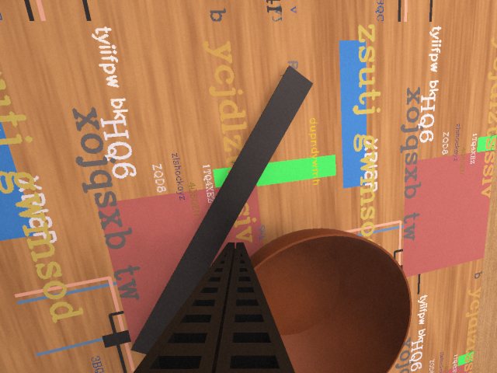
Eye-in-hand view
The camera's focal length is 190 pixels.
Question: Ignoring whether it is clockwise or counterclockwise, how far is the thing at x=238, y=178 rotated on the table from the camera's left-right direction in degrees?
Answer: 60

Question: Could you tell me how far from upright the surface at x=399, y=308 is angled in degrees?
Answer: 7

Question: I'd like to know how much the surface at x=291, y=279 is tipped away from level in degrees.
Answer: 0

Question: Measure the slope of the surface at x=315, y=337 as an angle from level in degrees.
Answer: 41

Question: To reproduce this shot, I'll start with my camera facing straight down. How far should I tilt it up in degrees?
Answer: 13

